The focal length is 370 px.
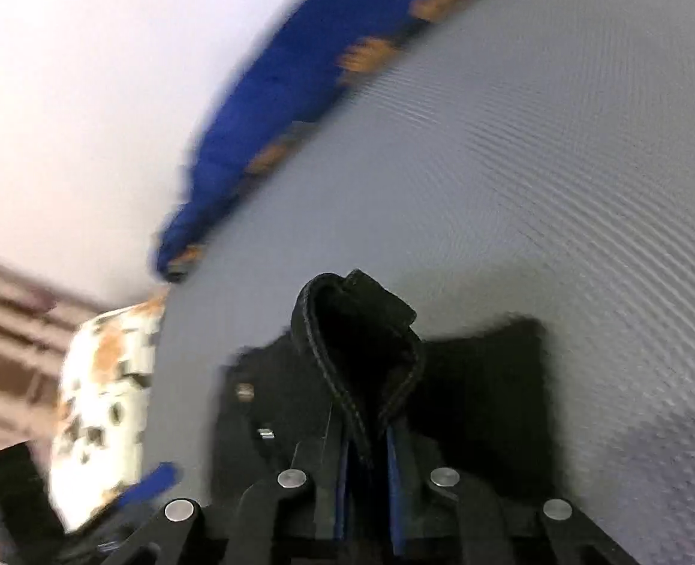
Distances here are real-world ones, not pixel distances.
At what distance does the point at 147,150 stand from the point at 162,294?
15.54 inches

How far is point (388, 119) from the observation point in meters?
0.30

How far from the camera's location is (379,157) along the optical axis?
0.29 meters

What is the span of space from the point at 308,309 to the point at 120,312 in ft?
3.09

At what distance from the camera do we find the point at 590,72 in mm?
155

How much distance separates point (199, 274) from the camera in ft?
2.03

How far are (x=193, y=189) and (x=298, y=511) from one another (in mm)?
540

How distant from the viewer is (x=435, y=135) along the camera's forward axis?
24.7cm

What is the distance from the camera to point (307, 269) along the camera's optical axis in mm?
318

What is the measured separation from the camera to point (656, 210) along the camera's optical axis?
11.2 cm

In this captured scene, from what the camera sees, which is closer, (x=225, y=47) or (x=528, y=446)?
(x=528, y=446)

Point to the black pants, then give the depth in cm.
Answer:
[363, 359], 12.2 cm

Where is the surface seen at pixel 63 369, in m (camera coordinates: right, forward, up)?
(-0.928, 0.916, -0.258)

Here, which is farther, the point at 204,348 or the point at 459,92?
the point at 204,348

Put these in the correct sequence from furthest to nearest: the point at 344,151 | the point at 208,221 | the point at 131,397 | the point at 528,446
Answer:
the point at 131,397, the point at 208,221, the point at 344,151, the point at 528,446

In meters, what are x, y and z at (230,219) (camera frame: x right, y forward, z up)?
(-0.190, 0.578, 0.105)

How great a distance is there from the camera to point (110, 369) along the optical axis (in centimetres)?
74.6
